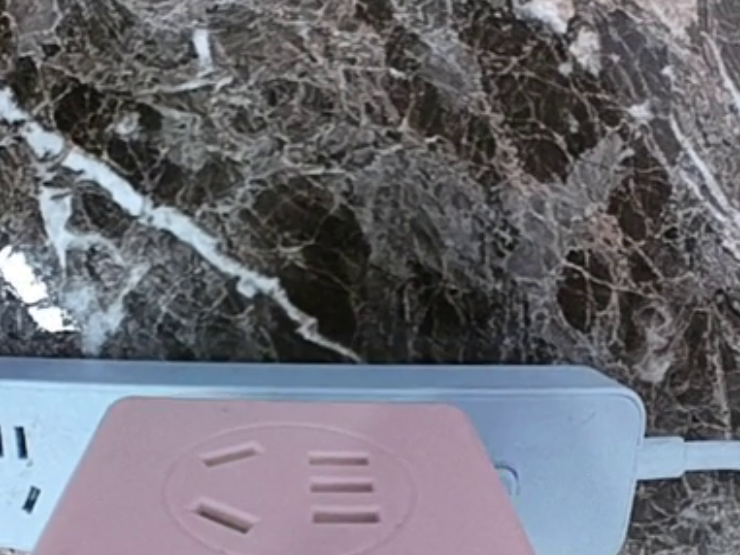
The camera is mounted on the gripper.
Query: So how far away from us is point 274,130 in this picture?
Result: 15.1 centimetres
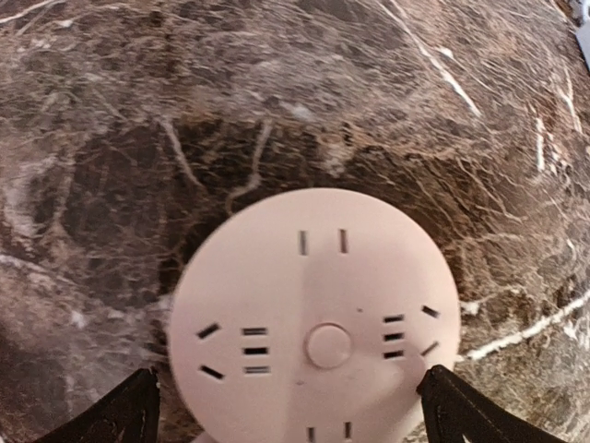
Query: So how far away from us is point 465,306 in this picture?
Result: 13.0 centimetres
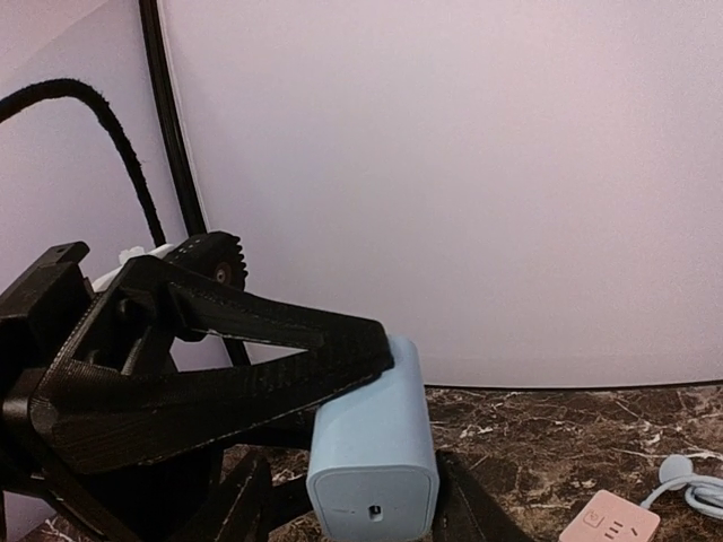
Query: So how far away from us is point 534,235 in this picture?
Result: 46.3 centimetres
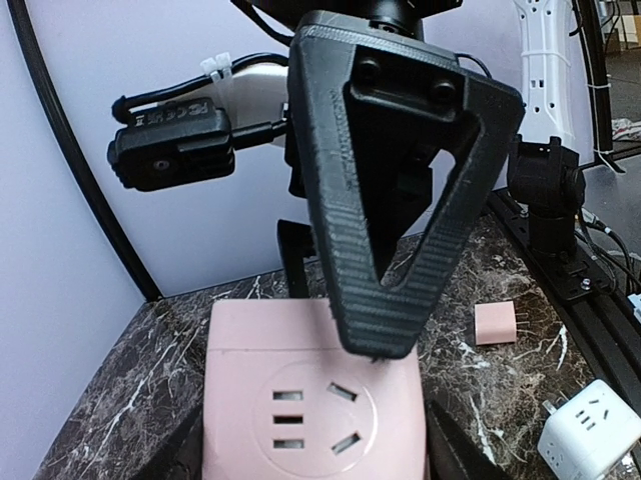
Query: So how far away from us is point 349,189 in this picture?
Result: 7.5 centimetres
